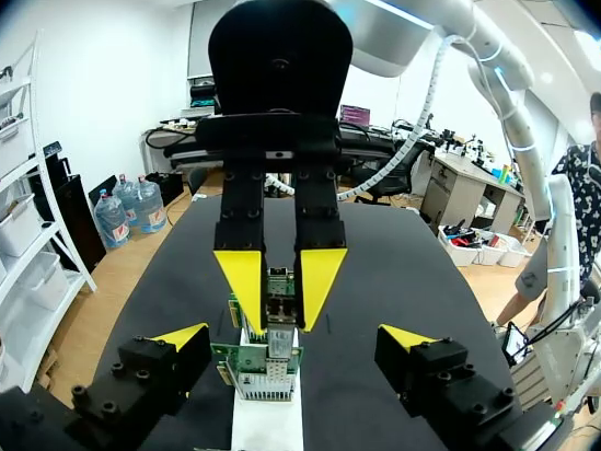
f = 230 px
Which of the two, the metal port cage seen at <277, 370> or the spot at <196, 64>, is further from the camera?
Farther: the spot at <196, 64>
